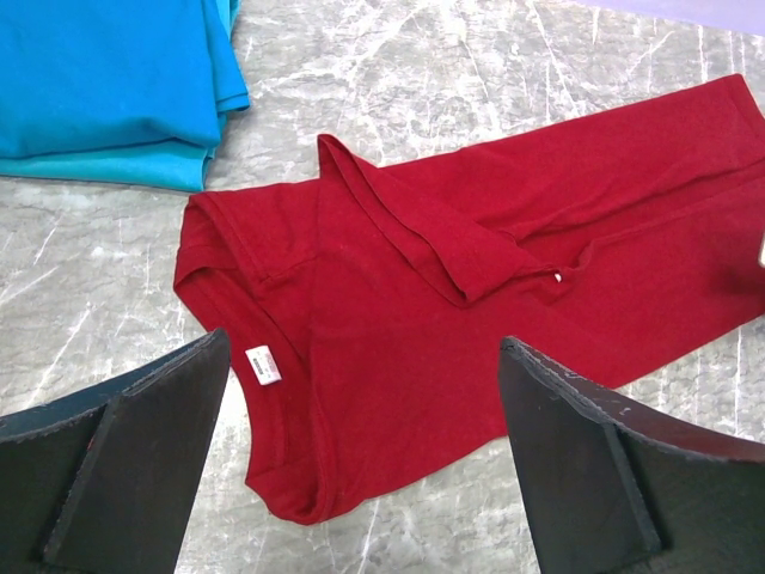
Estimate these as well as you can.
Question: gap between jaw tips and the red cloth at pixel (384, 281)?
Answer: 22 centimetres

